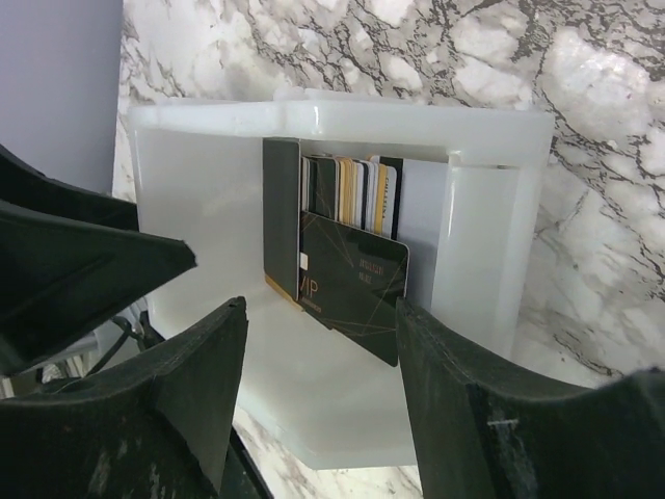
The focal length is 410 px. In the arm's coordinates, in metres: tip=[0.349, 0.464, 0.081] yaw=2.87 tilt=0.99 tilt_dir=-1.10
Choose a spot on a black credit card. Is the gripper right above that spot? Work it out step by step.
Black credit card: pixel (351, 267)
Spot straight below the gripper: (381, 285)
Error right in the image ≈ -0.019 m
Error up in the image ≈ 0.005 m
Image right, in the arm's axes = (cos(yaw), sin(yaw)) = (cos(2.87), sin(2.87)) = (-0.963, 0.268)
Image up, in the arm's axes = (-sin(yaw), cos(yaw)) = (-0.268, -0.963)
Move = error right × image right + error up × image up = -0.019 × (-0.963, 0.268) + 0.005 × (-0.268, -0.963) = (0.017, -0.010) m
New position = tip + move = (0.349, 0.464) + (0.017, -0.010) = (0.366, 0.454) m
Length of the move = √(0.017² + (-0.010)²) = 0.01972 m
Lined up (within 0.02 m)? 0.01972 < 0.02, so yes
